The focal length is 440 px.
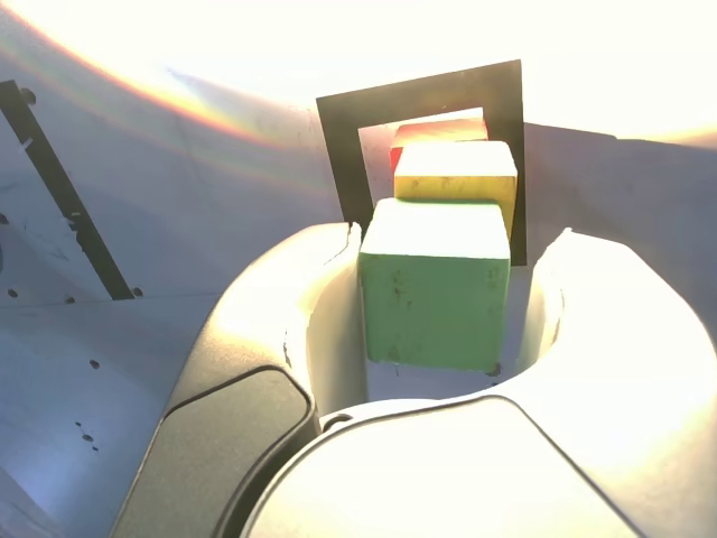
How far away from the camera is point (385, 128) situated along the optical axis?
220 mm

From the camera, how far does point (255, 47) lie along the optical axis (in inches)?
8.32

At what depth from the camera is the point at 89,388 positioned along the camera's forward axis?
38.7 cm

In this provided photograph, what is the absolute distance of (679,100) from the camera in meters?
0.19

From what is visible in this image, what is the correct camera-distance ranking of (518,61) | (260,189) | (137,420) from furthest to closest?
(137,420), (260,189), (518,61)

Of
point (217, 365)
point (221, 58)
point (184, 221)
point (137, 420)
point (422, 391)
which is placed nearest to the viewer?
point (217, 365)

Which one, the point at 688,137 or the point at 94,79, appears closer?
the point at 688,137

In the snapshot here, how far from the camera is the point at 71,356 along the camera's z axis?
36.8 cm

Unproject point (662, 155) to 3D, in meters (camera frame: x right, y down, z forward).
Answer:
(0.144, -0.053, 0.202)

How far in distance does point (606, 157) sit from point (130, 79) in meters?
0.25

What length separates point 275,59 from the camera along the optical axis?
0.21 m

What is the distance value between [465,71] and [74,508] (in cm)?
63.0

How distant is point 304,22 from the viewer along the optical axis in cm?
20.2

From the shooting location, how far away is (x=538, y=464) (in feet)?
0.17

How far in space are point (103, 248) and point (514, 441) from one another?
31.1cm

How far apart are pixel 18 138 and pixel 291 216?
17.6cm

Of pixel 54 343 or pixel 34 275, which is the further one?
pixel 54 343

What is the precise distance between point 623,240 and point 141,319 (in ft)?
1.05

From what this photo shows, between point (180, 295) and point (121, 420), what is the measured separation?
0.18 meters

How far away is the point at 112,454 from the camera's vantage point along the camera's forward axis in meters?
0.44

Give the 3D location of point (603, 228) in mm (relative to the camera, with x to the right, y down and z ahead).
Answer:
(128, -21, 225)

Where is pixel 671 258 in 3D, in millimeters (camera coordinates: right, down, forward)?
(165, -6, 226)

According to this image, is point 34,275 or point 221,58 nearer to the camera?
point 221,58
